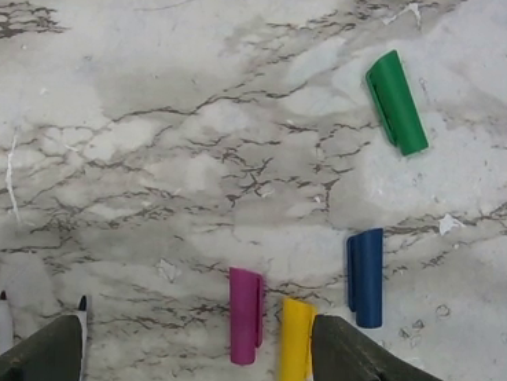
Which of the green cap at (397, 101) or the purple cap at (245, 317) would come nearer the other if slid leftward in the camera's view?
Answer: the green cap
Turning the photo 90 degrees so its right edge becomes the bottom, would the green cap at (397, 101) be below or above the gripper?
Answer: below
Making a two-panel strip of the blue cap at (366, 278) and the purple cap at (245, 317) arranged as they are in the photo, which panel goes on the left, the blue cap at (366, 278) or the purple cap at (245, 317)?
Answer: the purple cap
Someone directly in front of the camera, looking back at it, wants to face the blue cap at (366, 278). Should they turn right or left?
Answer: left
